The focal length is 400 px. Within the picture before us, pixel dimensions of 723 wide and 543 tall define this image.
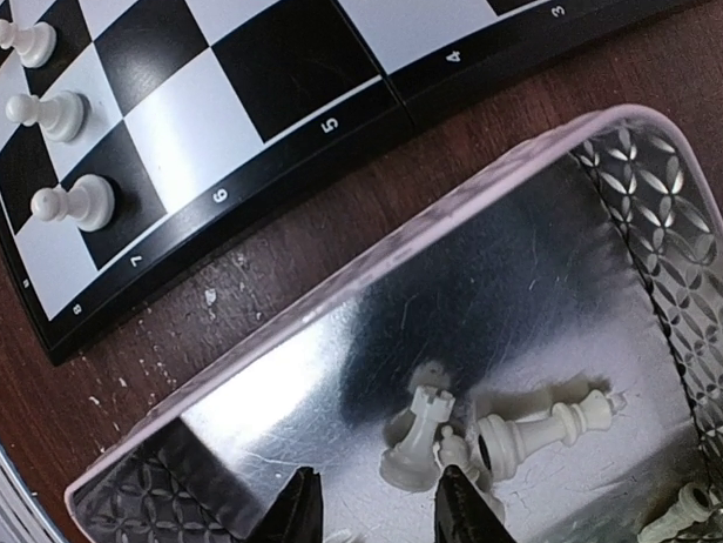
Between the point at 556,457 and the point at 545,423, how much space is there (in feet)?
0.065

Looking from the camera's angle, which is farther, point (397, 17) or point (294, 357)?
point (294, 357)

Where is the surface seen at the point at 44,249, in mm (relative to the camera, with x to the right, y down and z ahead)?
(-103, -7, 101)

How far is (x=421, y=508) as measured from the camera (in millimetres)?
117

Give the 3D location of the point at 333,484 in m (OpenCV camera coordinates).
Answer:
(-0.009, 0.070, 0.118)

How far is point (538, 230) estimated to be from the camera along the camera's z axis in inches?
3.86

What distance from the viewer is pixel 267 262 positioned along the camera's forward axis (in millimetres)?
111

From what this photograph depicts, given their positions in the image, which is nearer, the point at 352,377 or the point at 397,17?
the point at 397,17

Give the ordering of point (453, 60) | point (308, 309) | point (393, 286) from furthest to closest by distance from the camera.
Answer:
point (393, 286) → point (453, 60) → point (308, 309)

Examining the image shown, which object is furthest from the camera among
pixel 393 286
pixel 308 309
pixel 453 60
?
pixel 393 286

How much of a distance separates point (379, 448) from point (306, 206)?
75mm

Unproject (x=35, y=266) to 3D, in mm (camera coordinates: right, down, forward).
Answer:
(-109, -2, 102)

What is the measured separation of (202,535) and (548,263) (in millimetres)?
147

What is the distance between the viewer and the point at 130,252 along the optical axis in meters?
0.097

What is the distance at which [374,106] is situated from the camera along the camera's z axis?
8.5 centimetres

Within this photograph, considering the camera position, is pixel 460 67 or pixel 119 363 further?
pixel 119 363

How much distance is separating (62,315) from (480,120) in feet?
0.460

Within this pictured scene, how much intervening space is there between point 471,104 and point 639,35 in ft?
0.219

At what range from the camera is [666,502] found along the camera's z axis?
0.109m

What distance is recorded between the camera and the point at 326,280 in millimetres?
108

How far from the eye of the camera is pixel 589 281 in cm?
9.9

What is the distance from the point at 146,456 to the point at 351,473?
0.074m

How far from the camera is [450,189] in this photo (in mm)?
102
